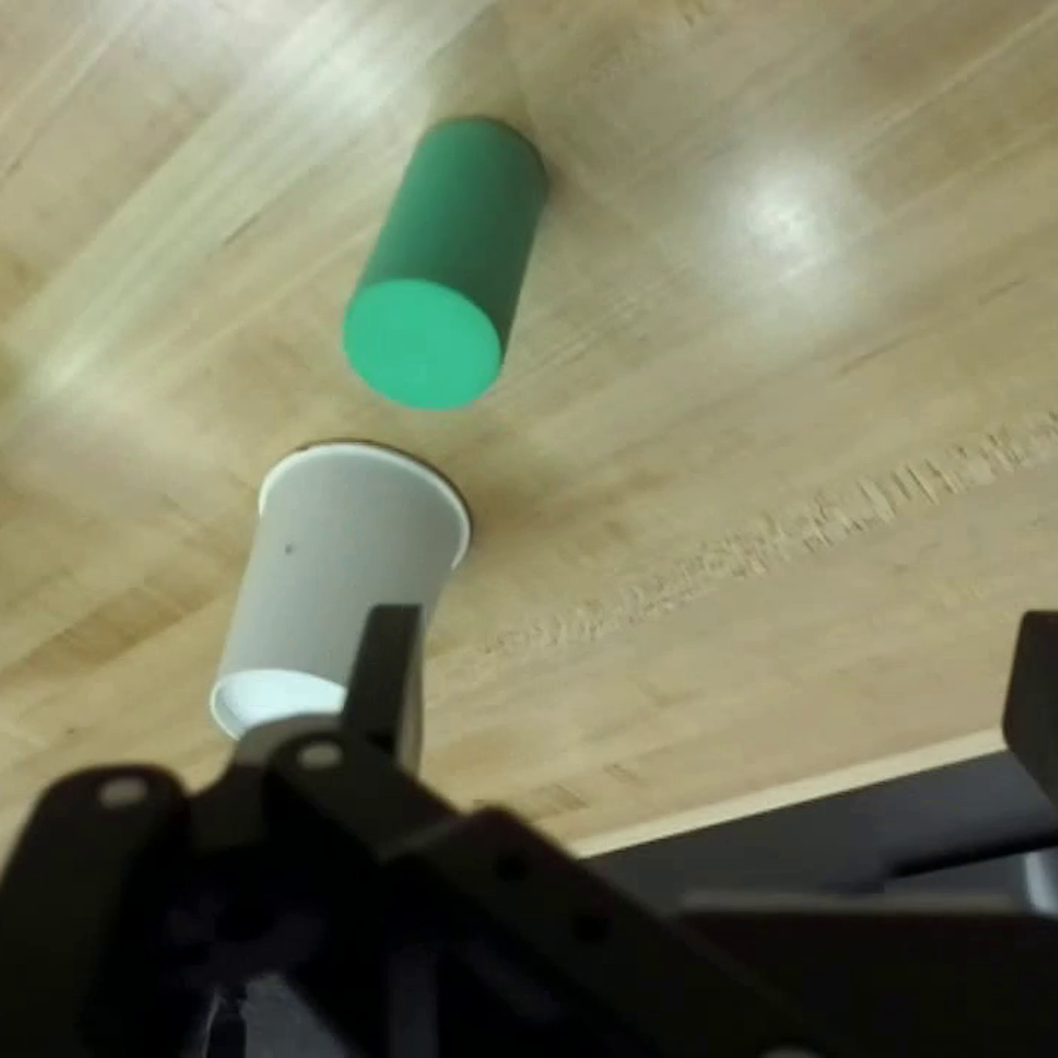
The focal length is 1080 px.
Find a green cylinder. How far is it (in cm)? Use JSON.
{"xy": [438, 288], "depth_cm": 22.7}
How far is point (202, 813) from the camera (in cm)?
11.0
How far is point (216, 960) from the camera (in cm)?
11.1
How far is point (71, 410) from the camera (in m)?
0.39
